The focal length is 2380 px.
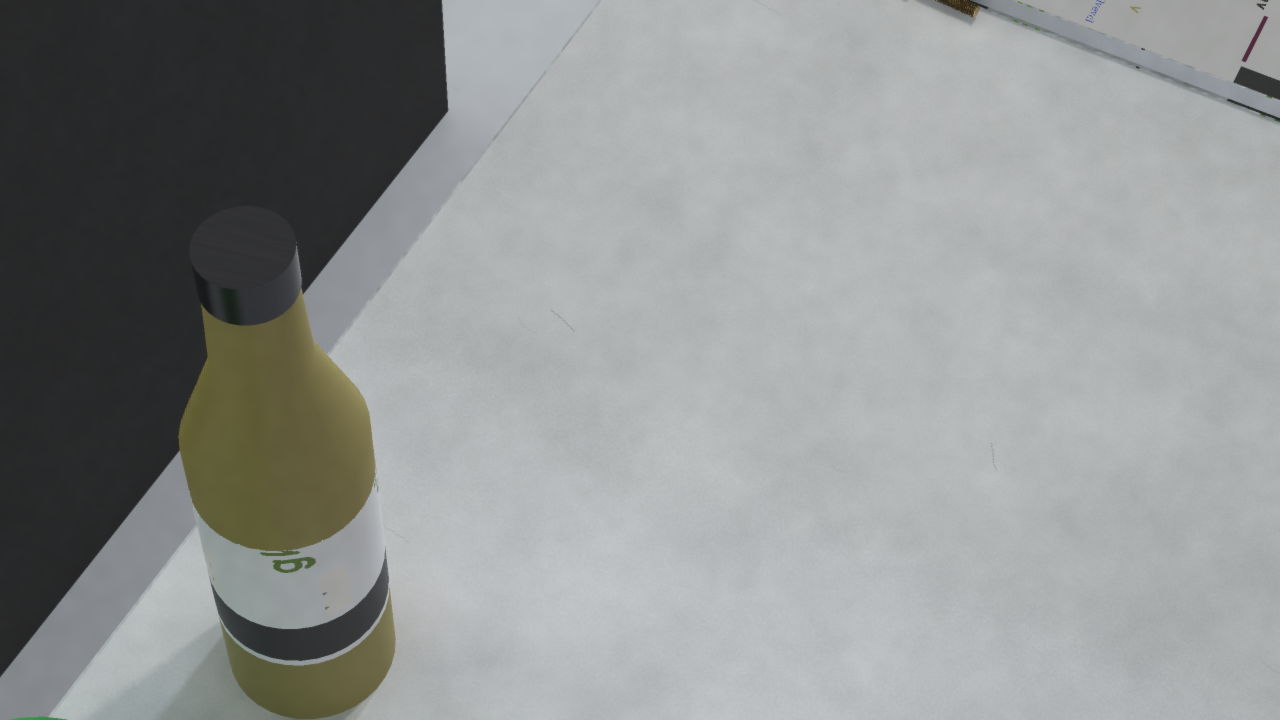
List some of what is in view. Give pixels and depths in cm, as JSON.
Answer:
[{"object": "bottle", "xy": [283, 481], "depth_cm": 72.4}]

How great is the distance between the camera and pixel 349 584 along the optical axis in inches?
30.77

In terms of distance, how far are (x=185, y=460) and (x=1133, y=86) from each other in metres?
0.482

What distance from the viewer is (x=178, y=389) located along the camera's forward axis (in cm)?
165.4

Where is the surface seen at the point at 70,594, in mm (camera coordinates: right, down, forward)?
(-389, 160, 1626)

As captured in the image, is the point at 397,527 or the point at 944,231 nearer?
the point at 397,527

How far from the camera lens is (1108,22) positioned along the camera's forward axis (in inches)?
40.68

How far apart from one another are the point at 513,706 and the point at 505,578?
0.173ft

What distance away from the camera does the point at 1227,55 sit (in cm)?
102.4

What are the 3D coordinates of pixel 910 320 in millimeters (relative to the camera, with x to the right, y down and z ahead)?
(108, -16, 952)

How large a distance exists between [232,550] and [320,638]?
5.8 cm

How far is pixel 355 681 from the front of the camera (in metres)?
0.832

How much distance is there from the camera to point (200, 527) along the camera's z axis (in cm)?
76.5

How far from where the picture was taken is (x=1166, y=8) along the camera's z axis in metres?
1.039

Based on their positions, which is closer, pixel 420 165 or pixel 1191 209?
pixel 1191 209

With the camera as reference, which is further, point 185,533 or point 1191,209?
point 185,533

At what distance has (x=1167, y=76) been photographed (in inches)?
40.61

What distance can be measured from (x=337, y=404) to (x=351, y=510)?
4.2 centimetres
